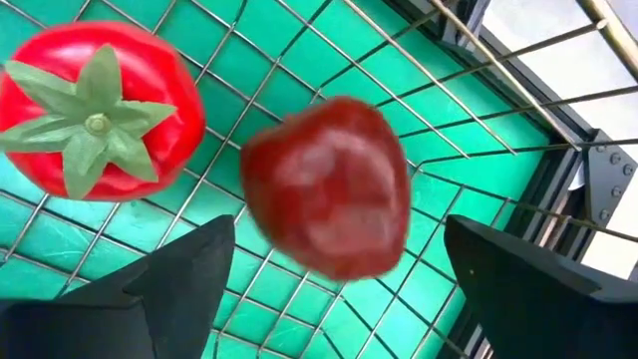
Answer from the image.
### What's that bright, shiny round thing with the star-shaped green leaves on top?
It looks like a tomato, possibly a toy one.

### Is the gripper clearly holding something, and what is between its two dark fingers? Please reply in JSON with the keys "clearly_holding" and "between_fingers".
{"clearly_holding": false, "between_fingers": "a blurry, dark red, rounded object"}

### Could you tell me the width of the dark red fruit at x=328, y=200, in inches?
That'd be about 2.8 in.

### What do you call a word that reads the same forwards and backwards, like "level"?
A palindrome

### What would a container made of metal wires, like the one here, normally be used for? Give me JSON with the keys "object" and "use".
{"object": "wire basket", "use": "holding, storing or carrying items"}

